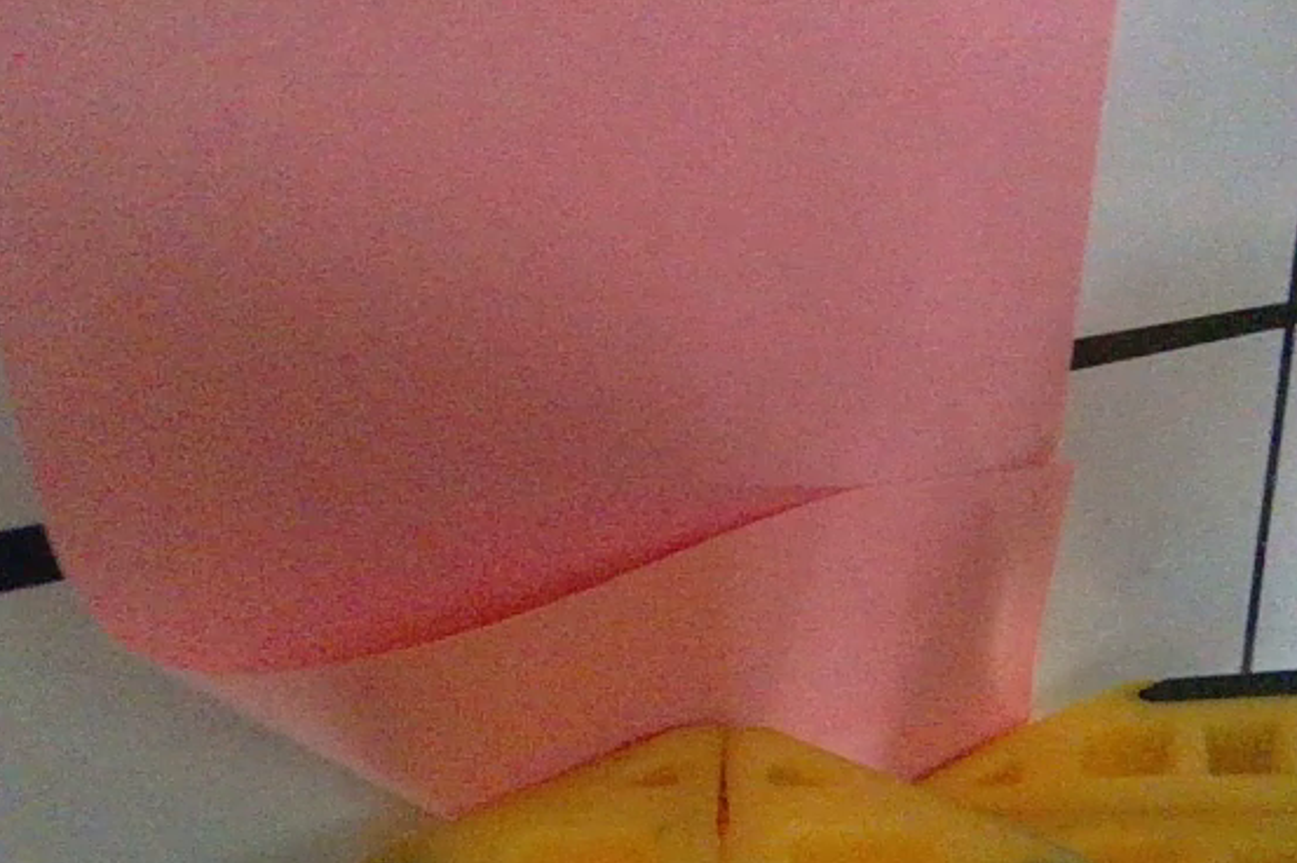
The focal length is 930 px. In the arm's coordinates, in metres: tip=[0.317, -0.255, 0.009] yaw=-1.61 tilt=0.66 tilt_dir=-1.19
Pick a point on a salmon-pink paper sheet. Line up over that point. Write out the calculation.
Salmon-pink paper sheet: pixel (507, 256)
Going straight down, the gripper lands at: (712, 766)
Offset right in the image ≈ -0.020 m
Offset up in the image ≈ 0.050 m
Image right, in the arm's axes = (cos(yaw), sin(yaw)) = (cos(-1.61), sin(-1.61)) = (-0.039, -0.999)
Image up, in the arm's axes = (-sin(yaw), cos(yaw)) = (0.999, -0.039)
Move = offset right · image right + offset up · image up = -0.020 · (-0.039, -0.999) + 0.050 · (0.999, -0.039) = (0.051, 0.018) m
Target = tip + move = (0.317, -0.255) + (0.051, 0.018) = (0.368, -0.237) m
Length of the move = √(0.051² + 0.018²) = 0.054 m
Lined up before moving (within 0.02 m)? 0.054 ≥ 0.02, so no
